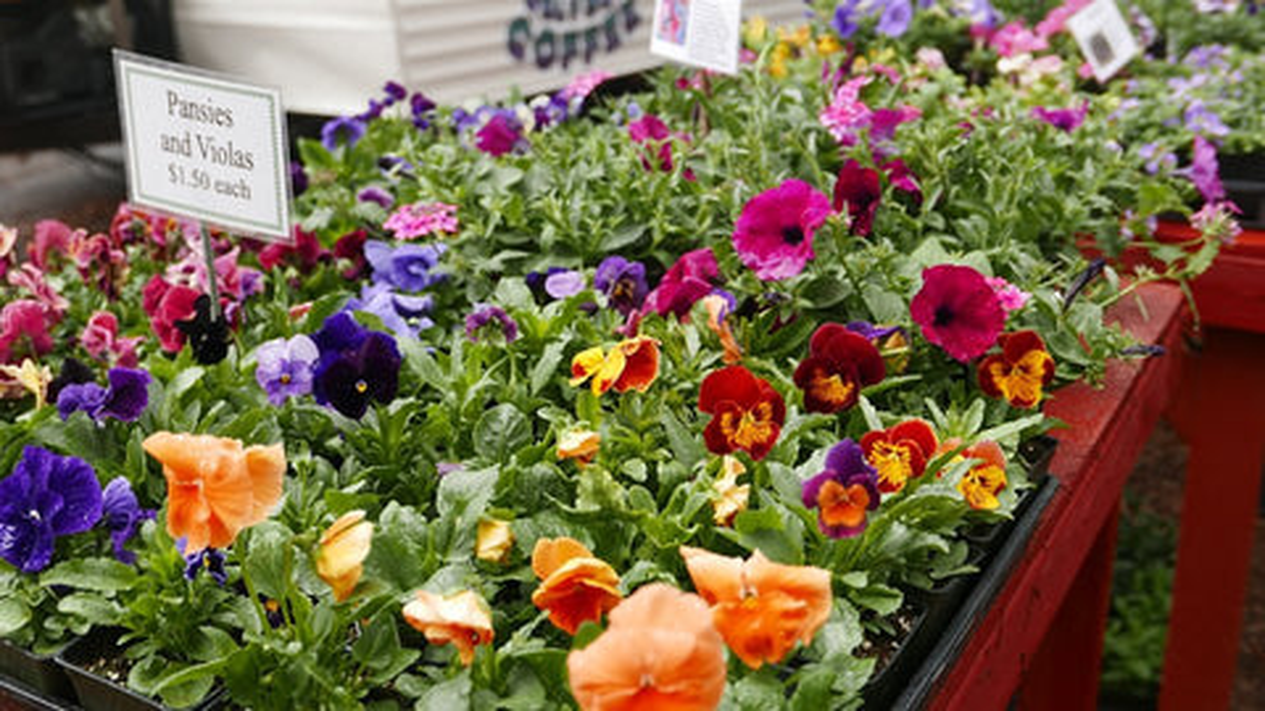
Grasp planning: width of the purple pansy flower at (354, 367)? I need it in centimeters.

about 5.5 centimeters

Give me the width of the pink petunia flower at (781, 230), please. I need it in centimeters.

about 6.3 centimeters

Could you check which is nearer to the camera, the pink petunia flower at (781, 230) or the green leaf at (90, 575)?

the green leaf

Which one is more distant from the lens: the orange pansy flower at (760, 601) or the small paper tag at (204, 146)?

the small paper tag

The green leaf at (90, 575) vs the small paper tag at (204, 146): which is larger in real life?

the small paper tag

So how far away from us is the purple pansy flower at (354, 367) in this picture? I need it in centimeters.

about 108.9 centimeters

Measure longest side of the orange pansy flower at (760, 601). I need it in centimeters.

about 6.7 centimeters

